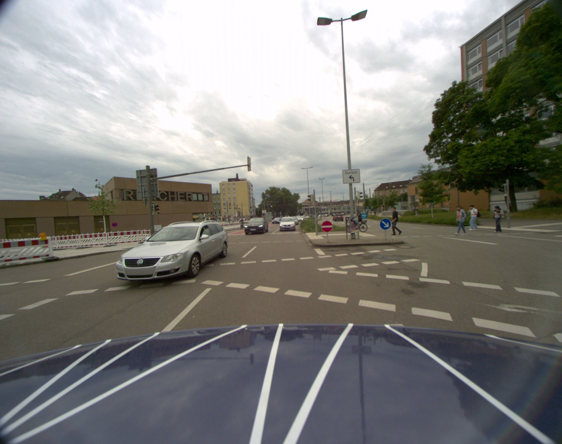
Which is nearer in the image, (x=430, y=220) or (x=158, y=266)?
(x=158, y=266)

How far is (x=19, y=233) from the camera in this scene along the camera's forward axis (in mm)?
19789

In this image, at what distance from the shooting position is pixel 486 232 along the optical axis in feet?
47.4

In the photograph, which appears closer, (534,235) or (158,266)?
(158,266)

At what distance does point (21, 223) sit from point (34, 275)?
67.1 feet

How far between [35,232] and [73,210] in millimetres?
3540

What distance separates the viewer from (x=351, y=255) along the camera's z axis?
8338 millimetres

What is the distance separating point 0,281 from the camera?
6809 mm

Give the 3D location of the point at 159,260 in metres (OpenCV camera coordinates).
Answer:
(-2.83, 0.89, 4.81)

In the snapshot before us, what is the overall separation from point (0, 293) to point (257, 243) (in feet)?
32.5

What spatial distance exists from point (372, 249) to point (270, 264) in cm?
494

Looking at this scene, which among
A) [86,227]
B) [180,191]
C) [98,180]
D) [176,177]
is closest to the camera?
[176,177]

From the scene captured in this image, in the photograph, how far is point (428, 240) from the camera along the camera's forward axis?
11485 millimetres

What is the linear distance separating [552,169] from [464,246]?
1673cm

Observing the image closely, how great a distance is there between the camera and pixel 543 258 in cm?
682

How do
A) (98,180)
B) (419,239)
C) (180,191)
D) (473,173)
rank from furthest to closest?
(180,191)
(473,173)
(98,180)
(419,239)

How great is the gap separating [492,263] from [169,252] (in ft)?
31.3

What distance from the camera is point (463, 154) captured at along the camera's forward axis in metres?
21.9

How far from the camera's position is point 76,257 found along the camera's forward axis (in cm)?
1104

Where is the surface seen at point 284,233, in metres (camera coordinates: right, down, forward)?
(0.28, 1.13, 20.01)

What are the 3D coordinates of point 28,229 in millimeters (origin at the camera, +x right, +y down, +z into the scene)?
(-24675, 780, 20239)

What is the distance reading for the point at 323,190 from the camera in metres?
74.3

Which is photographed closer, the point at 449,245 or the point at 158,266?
the point at 158,266
